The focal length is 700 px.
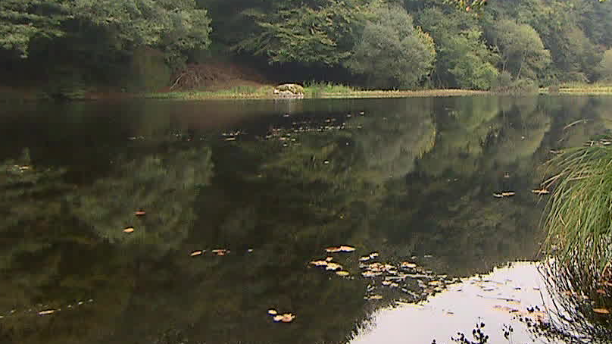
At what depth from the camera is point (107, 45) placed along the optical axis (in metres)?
34.7

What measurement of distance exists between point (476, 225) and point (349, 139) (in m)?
8.78

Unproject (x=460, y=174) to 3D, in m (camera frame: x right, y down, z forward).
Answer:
(2.46, 0.03, 10.96)

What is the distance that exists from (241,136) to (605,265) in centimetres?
1226

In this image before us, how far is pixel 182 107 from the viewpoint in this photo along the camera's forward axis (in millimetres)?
28365

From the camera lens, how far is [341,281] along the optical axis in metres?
5.50

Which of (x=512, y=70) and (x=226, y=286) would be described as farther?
(x=512, y=70)

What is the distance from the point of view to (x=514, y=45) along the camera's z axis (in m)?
57.4

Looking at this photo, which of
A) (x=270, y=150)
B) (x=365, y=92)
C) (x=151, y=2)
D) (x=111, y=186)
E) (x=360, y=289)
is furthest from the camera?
(x=365, y=92)

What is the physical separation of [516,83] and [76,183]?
167 ft

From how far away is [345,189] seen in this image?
9476 mm

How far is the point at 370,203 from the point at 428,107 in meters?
22.7

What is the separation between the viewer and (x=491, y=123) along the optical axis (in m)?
21.9

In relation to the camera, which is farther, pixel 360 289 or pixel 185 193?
pixel 185 193

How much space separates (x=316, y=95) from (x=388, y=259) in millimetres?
35320

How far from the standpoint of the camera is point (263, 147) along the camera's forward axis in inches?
560

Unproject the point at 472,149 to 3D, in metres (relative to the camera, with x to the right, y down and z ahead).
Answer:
(3.51, -0.48, 14.42)

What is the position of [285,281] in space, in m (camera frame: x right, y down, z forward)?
(-0.14, 0.82, 5.53)

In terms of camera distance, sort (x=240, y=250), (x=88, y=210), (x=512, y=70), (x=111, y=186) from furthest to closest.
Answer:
1. (x=512, y=70)
2. (x=111, y=186)
3. (x=88, y=210)
4. (x=240, y=250)

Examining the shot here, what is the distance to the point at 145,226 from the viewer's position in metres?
7.37

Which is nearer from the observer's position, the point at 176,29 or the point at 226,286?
the point at 226,286

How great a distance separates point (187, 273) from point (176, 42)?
33644mm

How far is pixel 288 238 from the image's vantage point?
6.85 m
